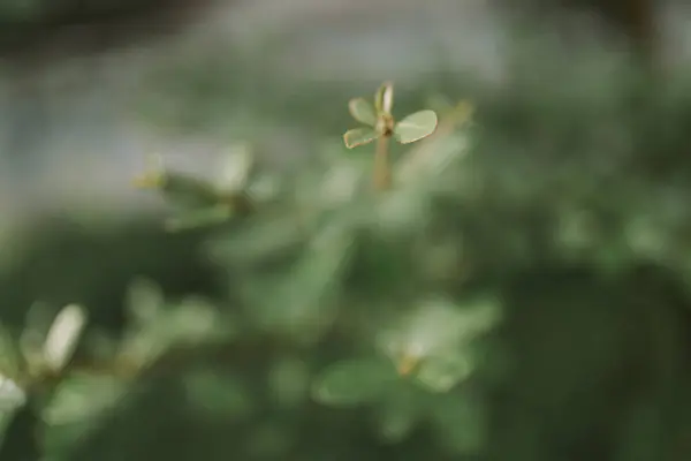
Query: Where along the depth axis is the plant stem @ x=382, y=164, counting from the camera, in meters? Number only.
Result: 0.307
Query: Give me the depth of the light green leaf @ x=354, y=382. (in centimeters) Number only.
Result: 30.4
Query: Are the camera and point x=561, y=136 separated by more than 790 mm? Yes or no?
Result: no
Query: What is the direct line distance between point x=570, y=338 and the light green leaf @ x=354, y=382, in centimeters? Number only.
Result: 12.0
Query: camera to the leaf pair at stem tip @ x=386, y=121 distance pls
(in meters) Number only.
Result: 0.259
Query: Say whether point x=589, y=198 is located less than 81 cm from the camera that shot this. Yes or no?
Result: yes
